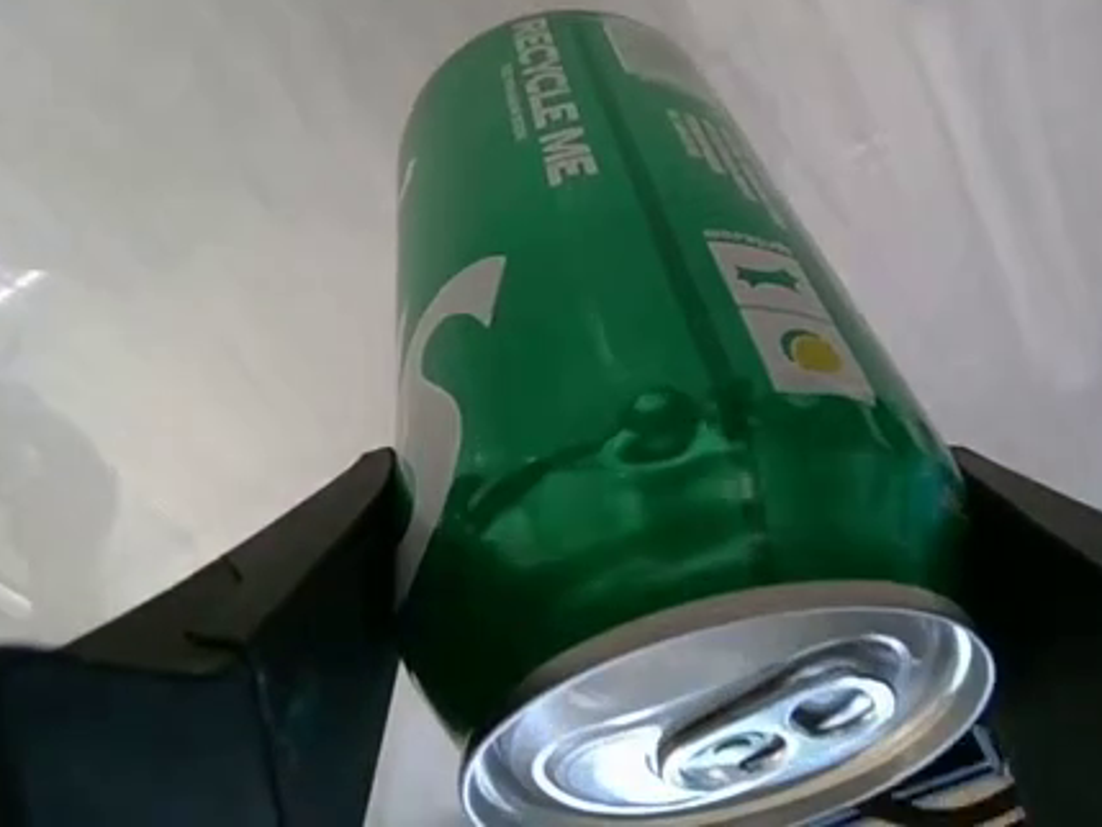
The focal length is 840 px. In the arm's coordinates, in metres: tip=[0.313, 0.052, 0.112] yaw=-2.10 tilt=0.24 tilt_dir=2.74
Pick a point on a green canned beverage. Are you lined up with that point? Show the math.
Green canned beverage: pixel (697, 658)
Going straight down, the gripper lands at: (680, 501)
Gap right in the image ≈ -0.003 m
Gap up in the image ≈ 0.015 m, ignoring height (the point only appears below the landing spot because of the viewpoint)
Image right, in the arm's axes = (cos(yaw), sin(yaw)) = (cos(-2.10), sin(-2.10)) = (-0.505, -0.863)
Image up, in the arm's axes = (-sin(yaw), cos(yaw)) = (0.863, -0.505)
Move = gap right × image right + gap up × image up = -0.003 × (-0.505, -0.863) + 0.015 × (0.863, -0.505) = (0.014, -0.005) m
Target = tip + move = (0.313, 0.052) + (0.014, -0.005) = (0.327, 0.047) m
Distance to move = √(0.014² + (-0.005)²) = 0.015 m
Lined up (within 0.02 m)? 0.015 < 0.02, so yes
